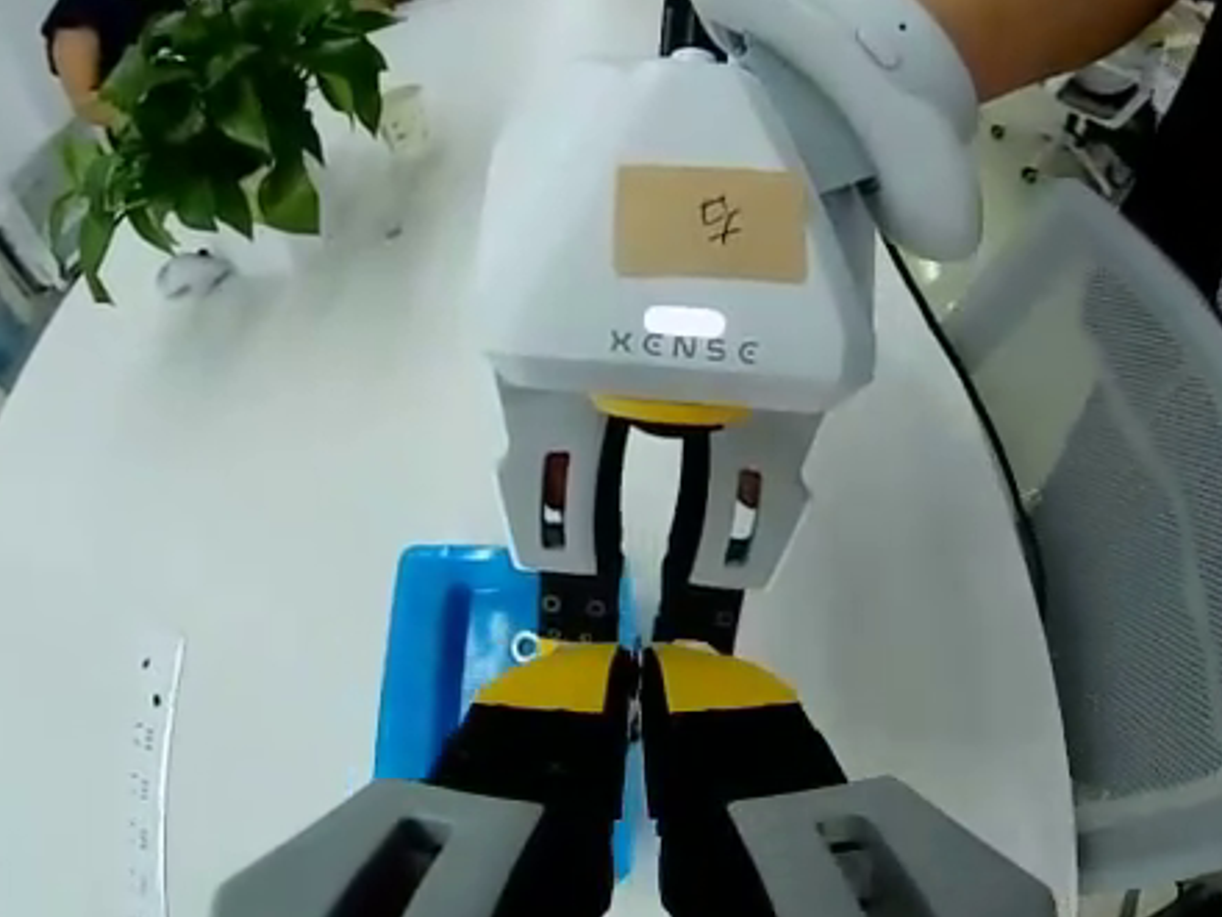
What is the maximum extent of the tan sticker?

Approximately 2.4 cm.

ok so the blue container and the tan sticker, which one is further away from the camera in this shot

The blue container.

